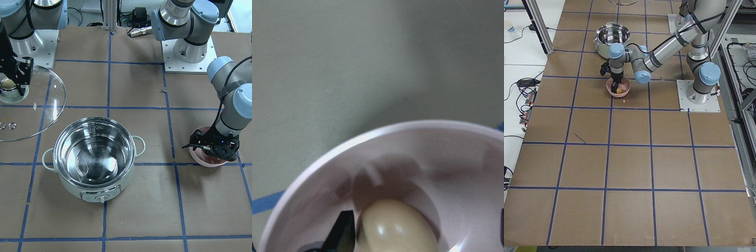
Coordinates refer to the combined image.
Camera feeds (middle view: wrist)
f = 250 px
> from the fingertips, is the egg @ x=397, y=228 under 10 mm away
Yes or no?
no
